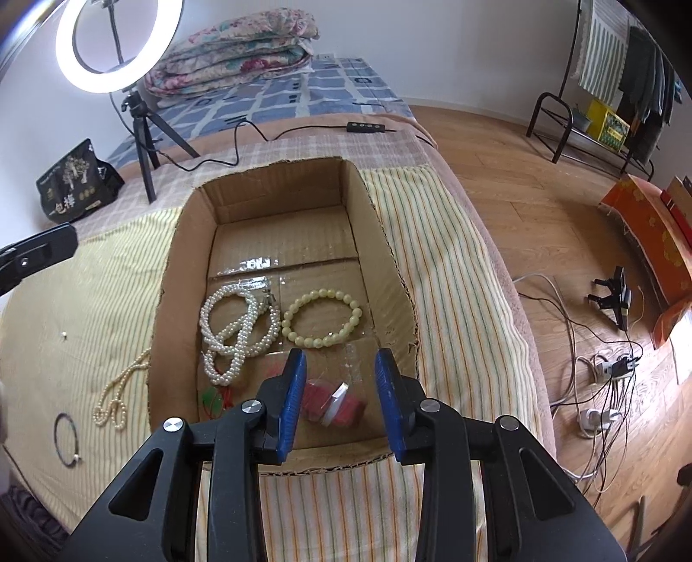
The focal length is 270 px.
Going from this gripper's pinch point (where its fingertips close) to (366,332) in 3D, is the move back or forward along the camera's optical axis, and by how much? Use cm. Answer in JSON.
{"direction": "forward", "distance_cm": 8.1}

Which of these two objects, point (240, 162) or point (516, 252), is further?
point (516, 252)

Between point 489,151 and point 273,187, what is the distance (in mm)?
1228

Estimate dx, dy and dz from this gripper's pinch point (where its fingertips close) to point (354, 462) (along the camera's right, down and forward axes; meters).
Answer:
(0.006, 0.052, -0.016)

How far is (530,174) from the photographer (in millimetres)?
928

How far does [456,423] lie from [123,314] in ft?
1.072

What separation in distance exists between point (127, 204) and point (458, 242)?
52.8cm

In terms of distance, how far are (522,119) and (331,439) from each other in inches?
84.82

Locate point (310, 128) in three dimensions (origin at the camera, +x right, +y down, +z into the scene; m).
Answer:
(-0.055, -0.292, 0.426)

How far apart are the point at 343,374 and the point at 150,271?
0.254 meters

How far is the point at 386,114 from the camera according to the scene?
473mm

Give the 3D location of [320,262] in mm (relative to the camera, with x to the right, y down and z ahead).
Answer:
(-19, -24, 248)

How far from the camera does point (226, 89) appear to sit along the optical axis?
76.2 cm

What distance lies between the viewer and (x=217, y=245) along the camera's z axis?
0.869 ft

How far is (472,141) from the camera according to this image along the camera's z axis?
3.500 feet

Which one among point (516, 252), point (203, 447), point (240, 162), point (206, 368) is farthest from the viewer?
point (516, 252)

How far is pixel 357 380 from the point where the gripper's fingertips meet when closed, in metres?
0.068

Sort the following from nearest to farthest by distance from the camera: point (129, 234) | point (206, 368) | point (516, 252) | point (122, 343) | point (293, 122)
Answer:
point (206, 368) < point (122, 343) < point (129, 234) < point (293, 122) < point (516, 252)

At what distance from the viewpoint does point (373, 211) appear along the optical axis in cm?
20.1

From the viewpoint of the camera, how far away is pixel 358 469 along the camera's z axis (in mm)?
157

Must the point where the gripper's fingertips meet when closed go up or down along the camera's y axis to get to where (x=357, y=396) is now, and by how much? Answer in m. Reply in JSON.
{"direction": "down", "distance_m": 0.042}

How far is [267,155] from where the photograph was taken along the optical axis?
0.378m

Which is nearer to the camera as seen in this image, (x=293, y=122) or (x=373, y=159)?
(x=373, y=159)

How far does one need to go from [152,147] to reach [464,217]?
50.5 centimetres

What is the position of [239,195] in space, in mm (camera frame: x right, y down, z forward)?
(-109, -99, 261)

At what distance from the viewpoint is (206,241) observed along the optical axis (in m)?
0.252
